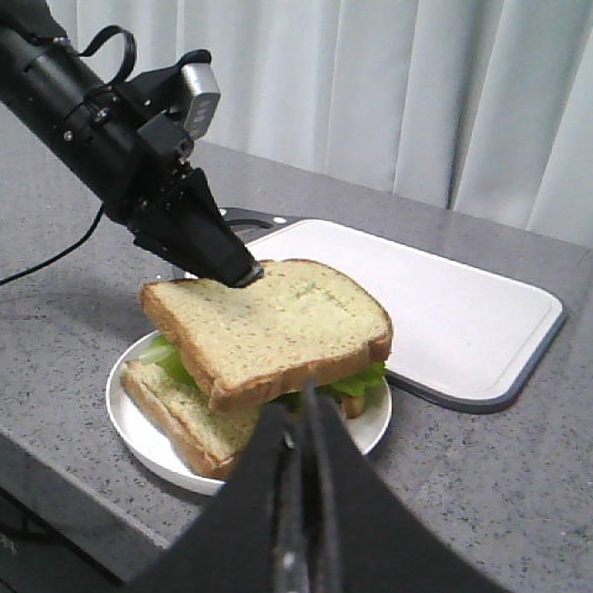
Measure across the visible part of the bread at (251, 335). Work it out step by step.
Physical span ≈ 13.6 cm
Opposite edges: (179, 349), (384, 311)
Span in the image = √((384 - 179)² + (349 - 311)²) = 208 px
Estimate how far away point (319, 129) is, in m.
0.903
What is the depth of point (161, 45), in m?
1.027
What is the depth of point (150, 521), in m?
0.318
